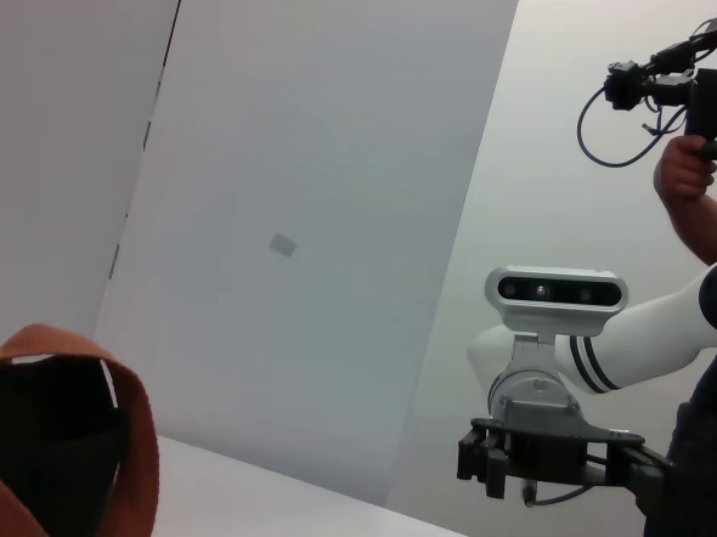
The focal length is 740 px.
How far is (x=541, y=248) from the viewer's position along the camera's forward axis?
7.100ft

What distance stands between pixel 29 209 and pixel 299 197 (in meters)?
0.315

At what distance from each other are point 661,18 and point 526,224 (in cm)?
69.1

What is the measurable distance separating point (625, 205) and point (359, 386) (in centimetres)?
149.9

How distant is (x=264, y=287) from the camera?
909 millimetres

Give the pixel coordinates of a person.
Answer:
[703, 199]

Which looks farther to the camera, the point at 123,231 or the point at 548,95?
the point at 548,95

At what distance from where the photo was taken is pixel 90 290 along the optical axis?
87.9cm

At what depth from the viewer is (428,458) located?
7.476 ft

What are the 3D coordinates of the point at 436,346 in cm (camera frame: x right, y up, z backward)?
(23.4, -23.5, -221.5)

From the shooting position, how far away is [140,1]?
33.14 inches

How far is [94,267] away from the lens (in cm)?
87.7

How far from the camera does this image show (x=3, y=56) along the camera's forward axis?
2.074 feet

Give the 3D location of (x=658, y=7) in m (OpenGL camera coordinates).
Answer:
(0.851, 0.743, -2.154)

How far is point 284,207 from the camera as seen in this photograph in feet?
2.999

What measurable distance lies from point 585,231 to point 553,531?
2.854 feet

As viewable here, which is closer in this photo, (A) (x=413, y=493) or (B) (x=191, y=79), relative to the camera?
(B) (x=191, y=79)
